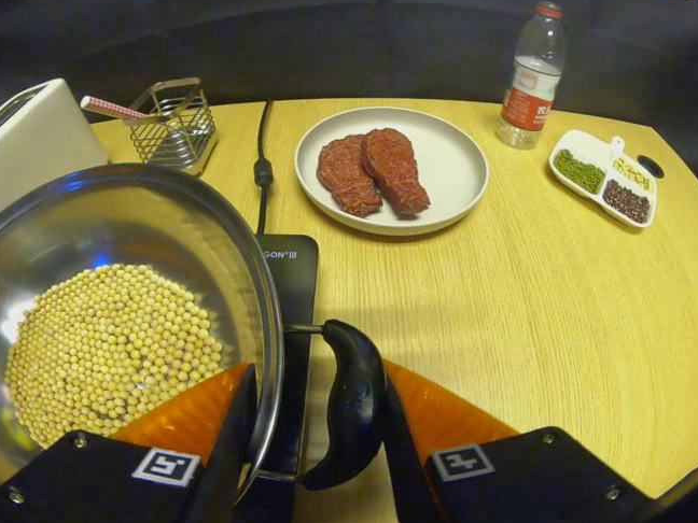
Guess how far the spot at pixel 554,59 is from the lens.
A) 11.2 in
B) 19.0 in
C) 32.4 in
A
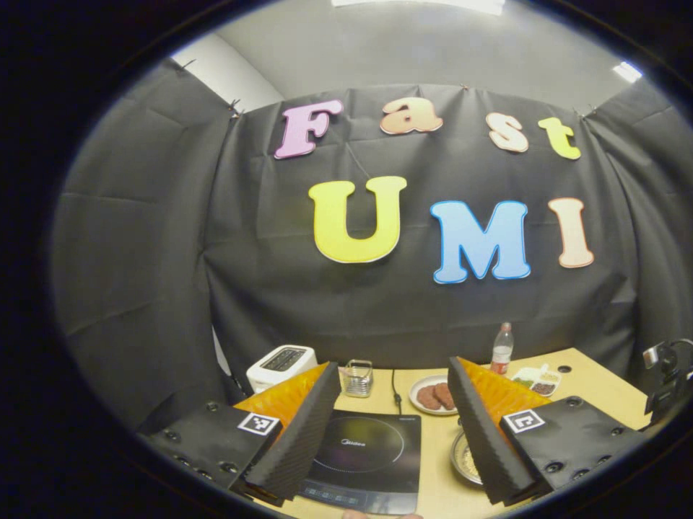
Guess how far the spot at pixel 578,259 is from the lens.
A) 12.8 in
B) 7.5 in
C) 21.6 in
C
